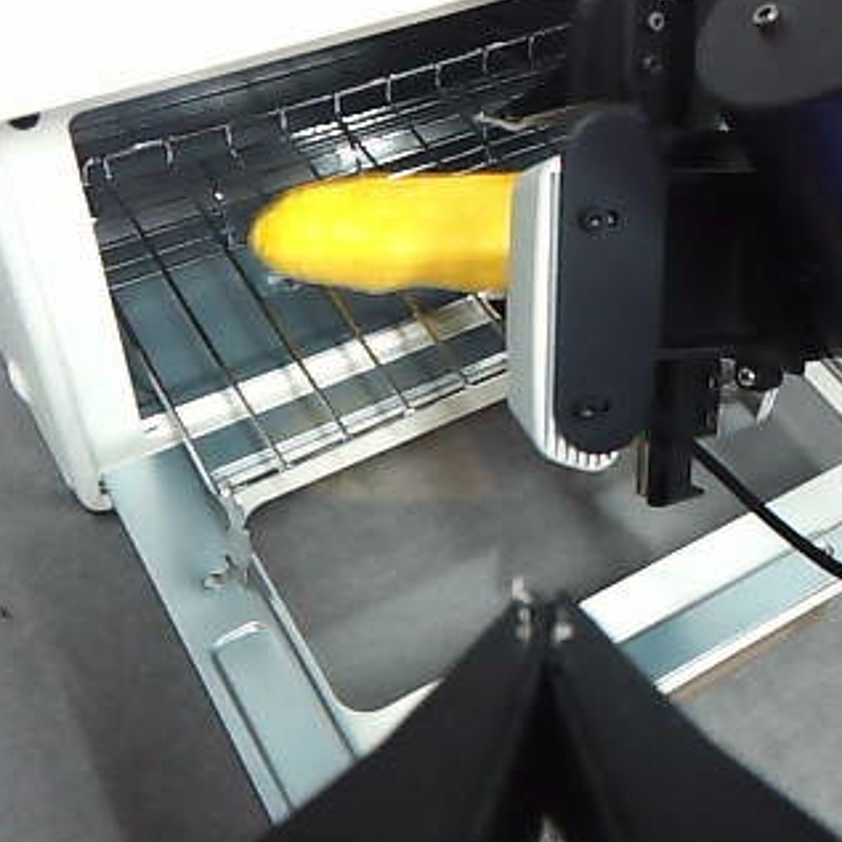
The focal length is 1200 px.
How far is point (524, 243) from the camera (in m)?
0.260
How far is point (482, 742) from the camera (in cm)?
9.5
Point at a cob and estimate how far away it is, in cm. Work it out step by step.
Pixel: (386, 235)
Edges: (385, 176), (385, 290)
Size in pixels = 290 − 176 = 114 px
Actual size ≈ 3.6 cm
Distance from the camera = focal length × actual size ÷ size in pixels = 1200 × 3.6 ÷ 114 = 37.9 cm
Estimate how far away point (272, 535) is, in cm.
45.2
